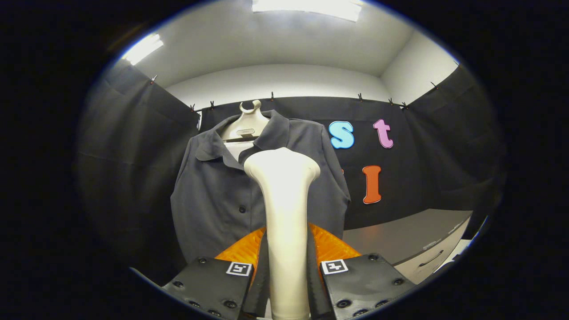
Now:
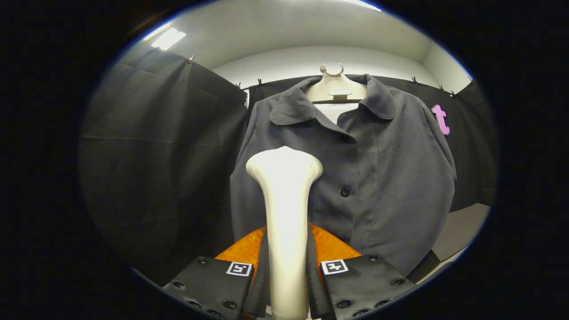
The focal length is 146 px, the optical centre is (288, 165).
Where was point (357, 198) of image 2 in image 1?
[251, 214]
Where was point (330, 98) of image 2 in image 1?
[239, 136]
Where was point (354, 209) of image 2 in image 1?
[248, 221]
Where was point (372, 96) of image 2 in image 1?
[264, 135]
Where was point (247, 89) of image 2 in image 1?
[200, 110]
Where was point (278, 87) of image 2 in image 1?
[226, 110]
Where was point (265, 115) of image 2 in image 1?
[194, 150]
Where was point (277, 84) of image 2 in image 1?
[227, 107]
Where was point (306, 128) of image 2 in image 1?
[218, 163]
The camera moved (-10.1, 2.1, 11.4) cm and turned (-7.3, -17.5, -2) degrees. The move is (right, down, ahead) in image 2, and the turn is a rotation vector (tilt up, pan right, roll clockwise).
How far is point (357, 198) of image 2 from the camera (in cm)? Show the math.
Same point in image 1: (251, 214)
Lens distortion: too large to triangulate
Depth ~ 20.9 cm
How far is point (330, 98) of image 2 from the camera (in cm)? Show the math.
Same point in image 1: (239, 136)
Lens distortion: too large to triangulate
Depth ~ 27.4 cm
